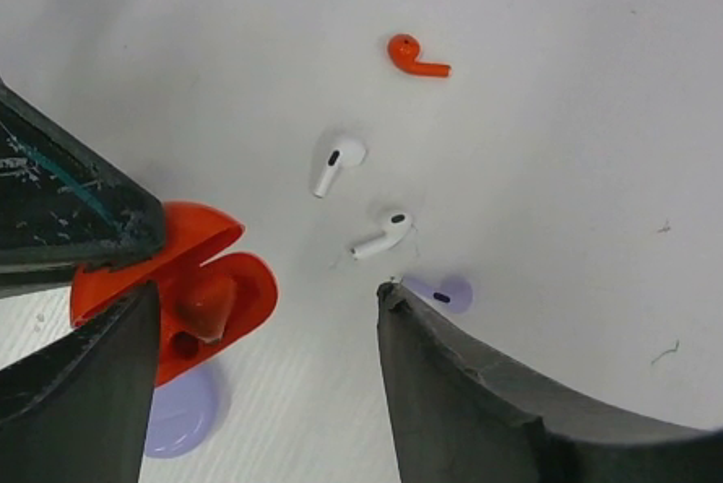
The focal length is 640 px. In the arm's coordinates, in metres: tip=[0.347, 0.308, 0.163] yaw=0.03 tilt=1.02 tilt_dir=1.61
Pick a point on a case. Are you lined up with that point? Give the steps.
Case: at (244, 291)
Going straight down, the gripper lands at: (268, 295)
Offset right in the image ≈ -0.006 m
Offset up in the image ≈ 0.001 m
Image right, in the arm's axes = (cos(yaw), sin(yaw)) = (cos(0.03), sin(0.03)) = (1.000, 0.030)
Image up, in the arm's axes = (-sin(yaw), cos(yaw)) = (-0.030, 1.000)
Move = offset right × image right + offset up × image up = -0.006 × (1.000, 0.030) + 0.001 × (-0.030, 1.000) = (-0.006, 0.001) m
Goal = tip + move = (0.347, 0.308) + (-0.006, 0.001) = (0.341, 0.309) m
Length of the move = √((-0.006)² + 0.001²) = 0.006 m
Lined up (within 0.02 m)? 0.006 < 0.02, so yes
